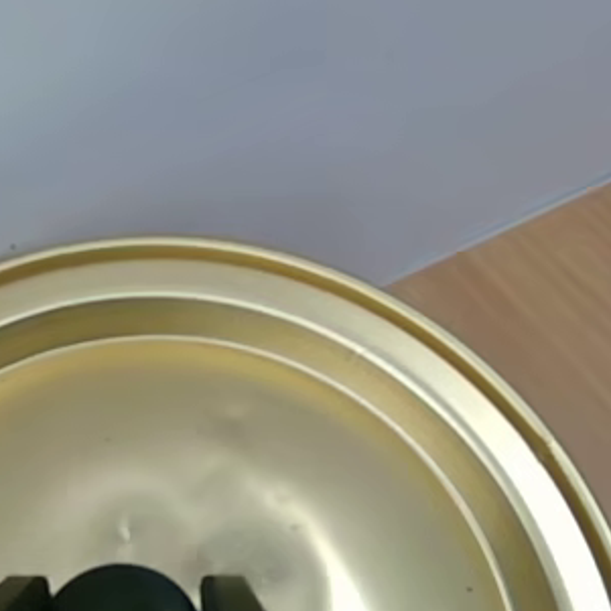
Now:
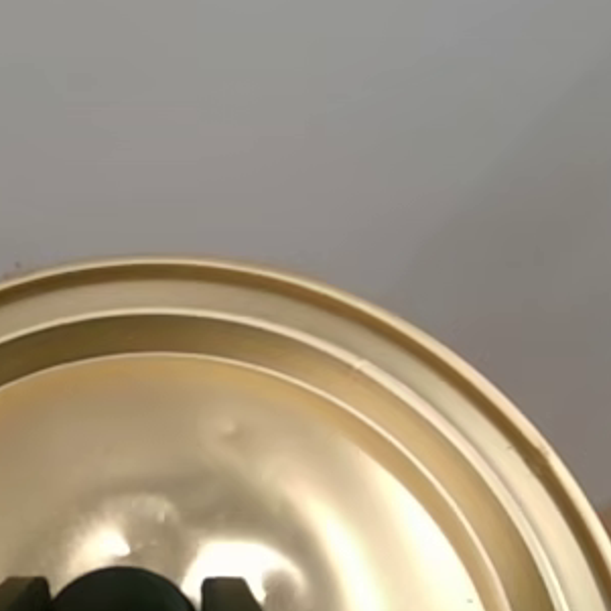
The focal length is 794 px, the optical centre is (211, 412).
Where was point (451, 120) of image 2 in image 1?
out of view
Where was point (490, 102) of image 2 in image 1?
out of view
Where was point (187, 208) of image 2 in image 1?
out of view
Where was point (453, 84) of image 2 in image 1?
out of view
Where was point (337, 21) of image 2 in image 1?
out of view
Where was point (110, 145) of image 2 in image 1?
out of view
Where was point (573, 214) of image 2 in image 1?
out of view
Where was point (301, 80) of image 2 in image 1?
out of view
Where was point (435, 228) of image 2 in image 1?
out of view
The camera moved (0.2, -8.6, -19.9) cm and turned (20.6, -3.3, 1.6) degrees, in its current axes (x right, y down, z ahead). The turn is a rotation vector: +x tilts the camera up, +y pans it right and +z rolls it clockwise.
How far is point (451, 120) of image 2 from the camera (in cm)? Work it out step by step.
In image 1: out of view, so can't triangulate
Depth ≈ 26.7 cm
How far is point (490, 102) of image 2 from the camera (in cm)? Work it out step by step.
In image 1: out of view, so can't triangulate
Depth ≈ 27.0 cm
